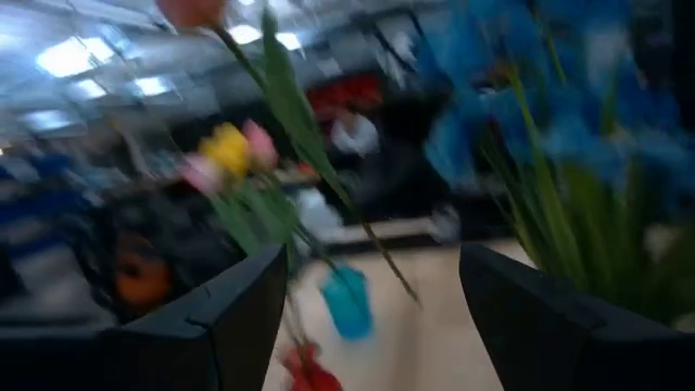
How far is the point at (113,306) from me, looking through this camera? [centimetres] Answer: 258.9
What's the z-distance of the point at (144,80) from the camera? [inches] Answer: 174.3
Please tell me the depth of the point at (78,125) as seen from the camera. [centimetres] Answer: 432.9
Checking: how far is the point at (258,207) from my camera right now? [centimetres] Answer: 35.3
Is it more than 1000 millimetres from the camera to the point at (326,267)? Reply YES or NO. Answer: NO
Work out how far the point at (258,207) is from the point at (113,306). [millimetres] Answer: 2899
